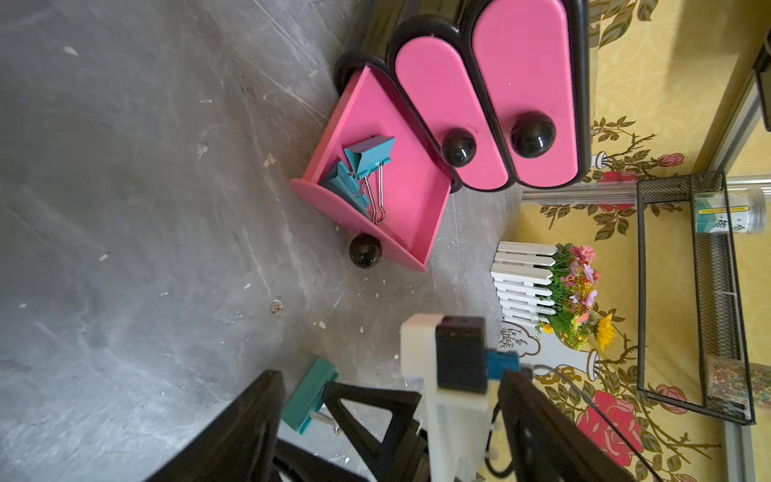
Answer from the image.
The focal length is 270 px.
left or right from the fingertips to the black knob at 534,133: right
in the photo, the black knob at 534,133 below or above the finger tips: above
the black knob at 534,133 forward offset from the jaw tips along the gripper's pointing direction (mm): 139
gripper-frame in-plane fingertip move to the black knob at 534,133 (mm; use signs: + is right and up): 105, 62
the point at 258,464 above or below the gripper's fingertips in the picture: below
